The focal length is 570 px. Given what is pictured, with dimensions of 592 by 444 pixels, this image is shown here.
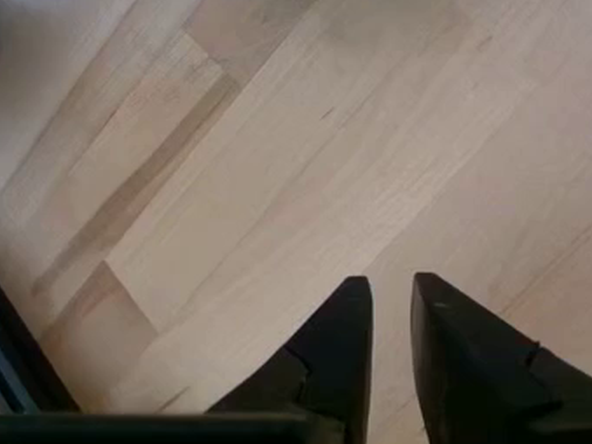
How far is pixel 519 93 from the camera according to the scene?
202 millimetres

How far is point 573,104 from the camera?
0.636 ft

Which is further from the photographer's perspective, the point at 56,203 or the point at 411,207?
the point at 56,203

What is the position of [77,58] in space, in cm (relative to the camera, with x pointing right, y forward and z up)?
(-11.2, 29.2, 8.4)

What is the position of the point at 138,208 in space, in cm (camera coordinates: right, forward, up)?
(-7.4, 27.0, 0.6)

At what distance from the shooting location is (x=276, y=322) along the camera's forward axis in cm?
23.7

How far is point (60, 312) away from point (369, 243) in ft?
0.54

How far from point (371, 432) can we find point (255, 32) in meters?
0.17

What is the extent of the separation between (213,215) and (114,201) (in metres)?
0.06

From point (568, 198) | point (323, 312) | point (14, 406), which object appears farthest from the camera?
point (14, 406)

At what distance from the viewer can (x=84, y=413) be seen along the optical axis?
0.28 meters

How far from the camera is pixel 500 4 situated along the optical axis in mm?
206

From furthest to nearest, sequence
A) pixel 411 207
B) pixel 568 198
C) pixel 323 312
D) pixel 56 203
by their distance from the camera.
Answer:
pixel 56 203 → pixel 411 207 → pixel 568 198 → pixel 323 312

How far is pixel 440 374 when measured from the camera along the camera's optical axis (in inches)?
3.18

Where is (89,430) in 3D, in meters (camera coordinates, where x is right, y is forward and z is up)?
(-0.013, 0.036, -0.013)

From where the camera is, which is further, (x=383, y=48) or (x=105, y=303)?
(x=105, y=303)

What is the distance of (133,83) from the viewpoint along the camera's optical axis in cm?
27.6

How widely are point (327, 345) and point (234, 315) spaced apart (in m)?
0.17

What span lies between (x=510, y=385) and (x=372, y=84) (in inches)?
6.99

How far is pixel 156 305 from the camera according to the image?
0.26 meters

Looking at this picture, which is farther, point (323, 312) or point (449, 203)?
point (449, 203)

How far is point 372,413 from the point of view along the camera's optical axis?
21.8cm

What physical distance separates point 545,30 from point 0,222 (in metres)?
0.28
